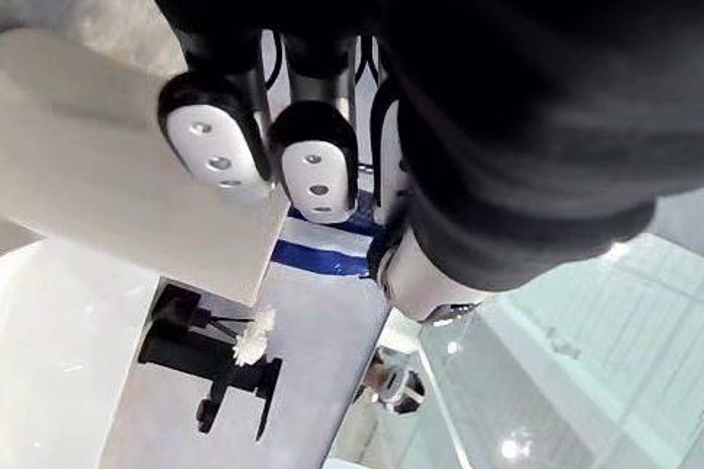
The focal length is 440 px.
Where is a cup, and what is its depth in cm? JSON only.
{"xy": [73, 166], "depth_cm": 14.5}
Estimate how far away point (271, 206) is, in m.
0.154
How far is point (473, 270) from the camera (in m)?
0.100
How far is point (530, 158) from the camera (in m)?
0.060
